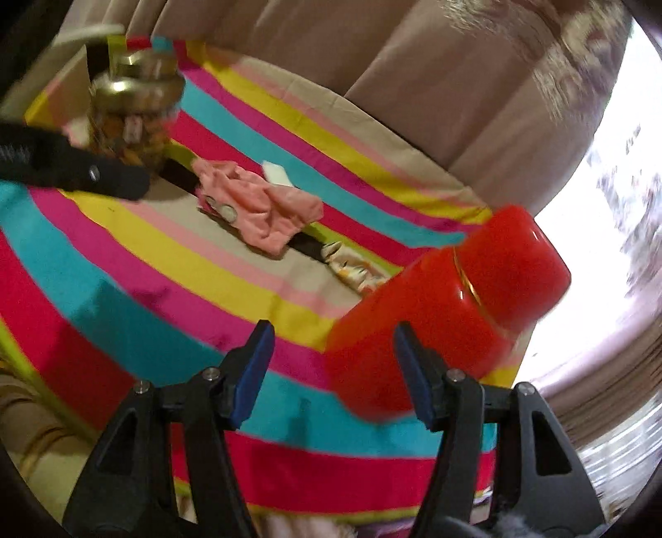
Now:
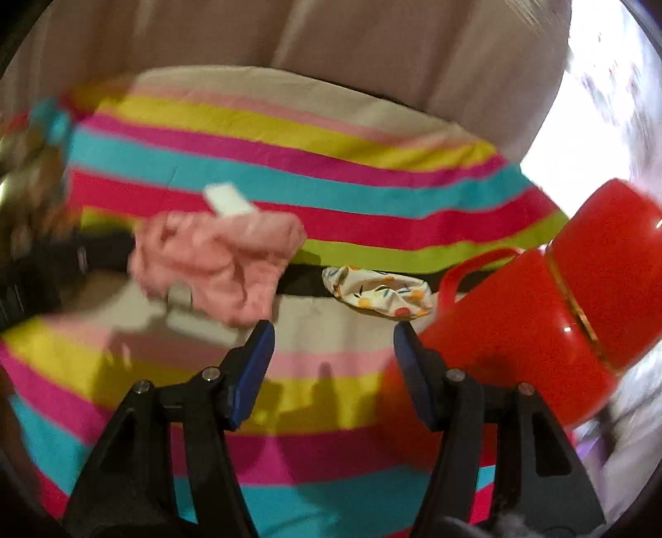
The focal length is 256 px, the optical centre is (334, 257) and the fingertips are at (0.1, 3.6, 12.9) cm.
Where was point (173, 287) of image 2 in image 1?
[225, 206]
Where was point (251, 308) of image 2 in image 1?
[269, 242]
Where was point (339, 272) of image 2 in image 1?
[334, 244]
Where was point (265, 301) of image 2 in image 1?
[279, 242]
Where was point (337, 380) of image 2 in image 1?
[305, 311]
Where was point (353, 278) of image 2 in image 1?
[342, 251]
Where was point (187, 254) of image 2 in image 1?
[242, 191]
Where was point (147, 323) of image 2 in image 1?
[193, 222]
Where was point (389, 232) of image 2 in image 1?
[382, 247]
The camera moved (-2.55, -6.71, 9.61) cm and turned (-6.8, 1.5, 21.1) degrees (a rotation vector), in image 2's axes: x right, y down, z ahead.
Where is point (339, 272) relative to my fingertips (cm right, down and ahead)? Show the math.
In image 1: (334, 244)
Lens distortion: small
Corrected for the turn = (334, 244) rotated by (6.8, -1.5, -21.1) degrees = (317, 216)
Shift in y = 216 - 272 = -56 px
Pixels from centre = 216 - 257 = -41 px
Depth = (focal length · move down - pixels from centre · move ahead) / shift = (256 · (-6.71) - (-41) · 9.61) / (-56) = (-1717.76 - (-394.01)) / (-56) = -1323.75 / (-56) = 23.6 cm
Right of the camera = (x - centre x) · depth / focal length = (339 - 334) · 23.6 / 256 = 0.5 cm
Down from the camera = (y - centre y) · depth / focal length = (272 - 257) · 23.6 / 256 = 1.4 cm
Offset = (right, down, depth) - fingertips = (0.5, 1.4, 23.6) - (0.1, 3.6, 12.9) = (0.4, -2.2, 10.7) cm
Between the fingers? no
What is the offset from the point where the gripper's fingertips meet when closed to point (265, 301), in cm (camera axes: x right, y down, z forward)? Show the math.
In image 1: (279, 242)
Lens distortion: small
Corrected for the turn = (279, 242) rotated by (6.8, -1.5, -21.1) degrees = (264, 234)
Shift in y = 234 - 301 = -67 px
Pixels from centre = 234 - 257 = -23 px
Depth = (focal length · move down - pixels from centre · move ahead) / shift = (256 · (-6.71) - (-23) · 9.61) / (-67) = (-1717.76 - (-221.03)) / (-67) = -1496.73 / (-67) = 22.3 cm
Right of the camera ≈ -6.3 cm
Down from the camera ≈ 4.0 cm
Offset = (right, down, depth) - fingertips = (-6.3, 4.0, 22.3) - (0.1, 3.6, 12.9) = (-6.4, 0.4, 9.4) cm
Between the fingers? no
